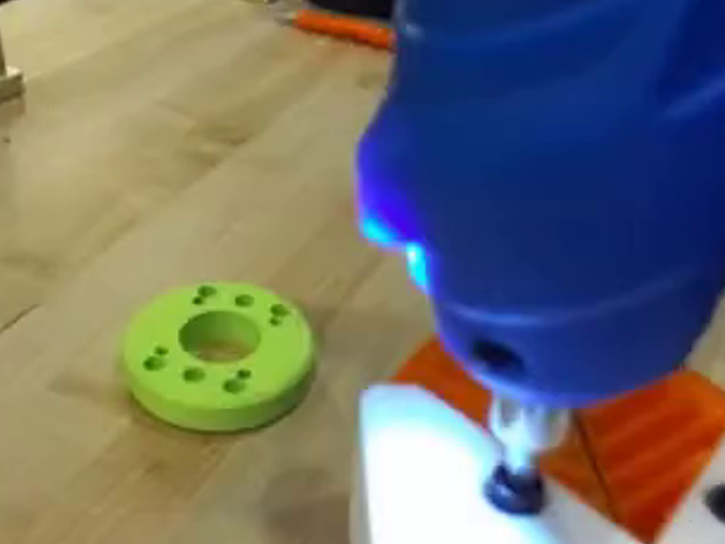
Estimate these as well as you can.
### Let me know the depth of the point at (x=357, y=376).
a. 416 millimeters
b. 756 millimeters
a

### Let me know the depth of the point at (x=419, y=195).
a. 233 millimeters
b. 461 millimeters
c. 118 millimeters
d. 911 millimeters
c

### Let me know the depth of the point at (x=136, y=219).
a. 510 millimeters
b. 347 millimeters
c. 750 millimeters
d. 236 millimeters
a

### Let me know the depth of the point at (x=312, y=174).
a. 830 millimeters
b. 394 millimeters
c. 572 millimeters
c

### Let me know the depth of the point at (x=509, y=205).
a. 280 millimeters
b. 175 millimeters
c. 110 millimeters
c

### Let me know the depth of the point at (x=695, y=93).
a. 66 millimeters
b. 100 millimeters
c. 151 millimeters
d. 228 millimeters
b

